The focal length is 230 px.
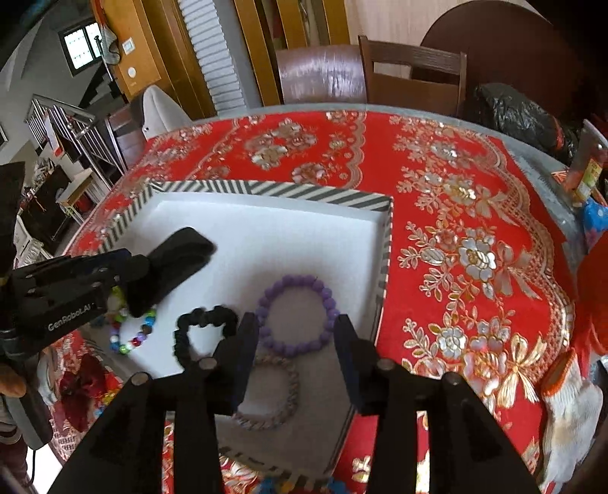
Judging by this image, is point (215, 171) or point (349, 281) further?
point (215, 171)

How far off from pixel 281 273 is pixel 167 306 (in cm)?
12.1

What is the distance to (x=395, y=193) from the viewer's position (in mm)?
242

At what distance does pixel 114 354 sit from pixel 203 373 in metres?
0.20

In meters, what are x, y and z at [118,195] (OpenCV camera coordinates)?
(-0.387, -0.142, 0.394)

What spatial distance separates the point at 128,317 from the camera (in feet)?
0.67

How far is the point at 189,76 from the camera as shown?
0.79 m

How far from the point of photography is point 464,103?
1.661 feet

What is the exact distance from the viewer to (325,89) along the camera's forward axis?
2.373 ft

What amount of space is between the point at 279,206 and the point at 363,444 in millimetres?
235

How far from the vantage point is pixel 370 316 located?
16.1 cm

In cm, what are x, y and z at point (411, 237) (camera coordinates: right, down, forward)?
(11.5, -2.2, 20.6)

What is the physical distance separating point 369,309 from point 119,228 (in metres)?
0.33

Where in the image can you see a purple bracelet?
(296,315)

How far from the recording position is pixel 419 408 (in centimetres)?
6.3

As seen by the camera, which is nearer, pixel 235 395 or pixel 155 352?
pixel 235 395

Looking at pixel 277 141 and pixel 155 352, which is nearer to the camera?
pixel 155 352

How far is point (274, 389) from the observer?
14.9cm
